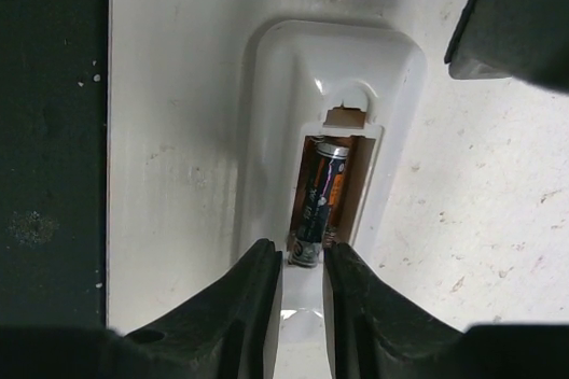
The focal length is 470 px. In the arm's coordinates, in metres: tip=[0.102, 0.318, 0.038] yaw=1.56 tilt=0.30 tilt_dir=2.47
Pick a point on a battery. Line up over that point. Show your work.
Battery: at (331, 154)
Spot straight below the gripper: (298, 237)
Offset right in the image ~ 0.011 m
Offset up in the image ~ 0.029 m
Image right, in the arm's axes = (cos(yaw), sin(yaw)) = (cos(1.56), sin(1.56)) = (0.011, 1.000)
Image up, in the arm's axes = (-sin(yaw), cos(yaw)) = (-1.000, 0.011)
Move = offset right * image right + offset up * image up = 0.011 * (0.011, 1.000) + 0.029 * (-1.000, 0.011) = (-0.029, 0.011) m
Goal = tip + move = (0.102, 0.318) + (-0.029, 0.011) = (0.073, 0.329) m
Distance to move = sqrt((-0.029)**2 + 0.011**2) = 0.031 m
Lined up before the move (within 0.02 m)? 0.031 >= 0.02, so no
